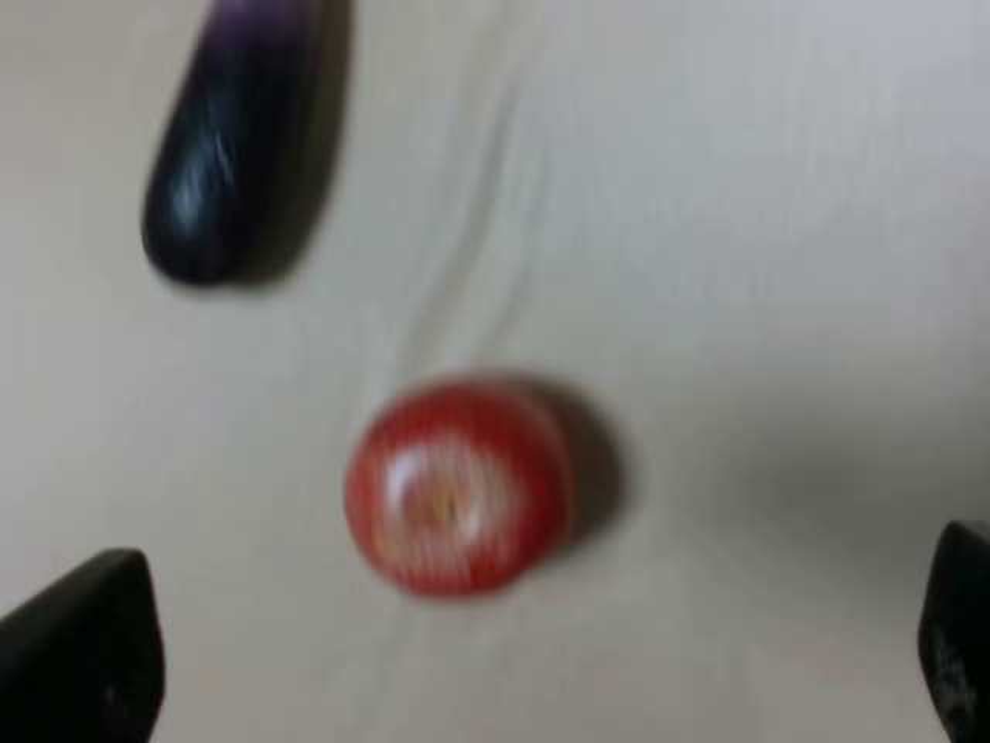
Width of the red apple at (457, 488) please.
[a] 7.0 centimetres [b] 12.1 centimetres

a

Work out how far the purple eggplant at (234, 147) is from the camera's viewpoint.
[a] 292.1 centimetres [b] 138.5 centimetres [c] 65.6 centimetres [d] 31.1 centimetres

d

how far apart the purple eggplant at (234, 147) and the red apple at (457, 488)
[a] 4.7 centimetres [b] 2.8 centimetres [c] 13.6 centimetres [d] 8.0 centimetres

c

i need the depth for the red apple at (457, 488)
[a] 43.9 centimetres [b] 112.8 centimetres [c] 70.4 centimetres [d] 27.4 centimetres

d

